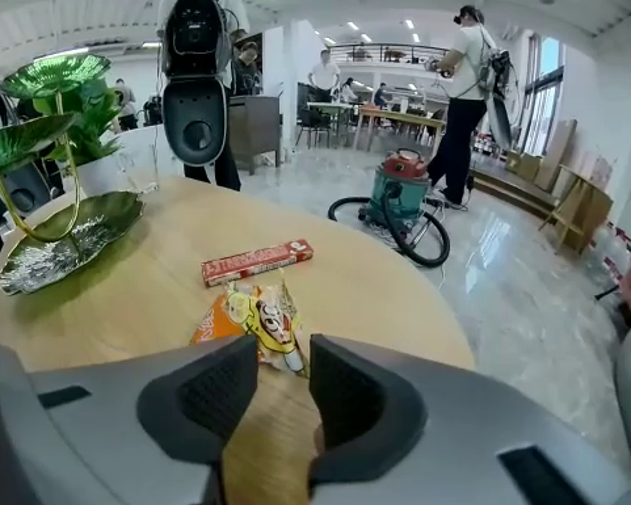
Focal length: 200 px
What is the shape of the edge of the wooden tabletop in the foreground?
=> The edge of the tabletop is curved and rounded.
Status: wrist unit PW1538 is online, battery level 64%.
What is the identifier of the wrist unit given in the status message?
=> PW1538
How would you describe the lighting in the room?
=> Bright and well lit.
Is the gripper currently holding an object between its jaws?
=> No, the jaws of the gripper are open and are not holding anything.
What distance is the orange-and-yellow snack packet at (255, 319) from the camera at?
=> That's 0.135 metres.
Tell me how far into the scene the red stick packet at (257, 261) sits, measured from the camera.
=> I'd estimate 0.195 metres.
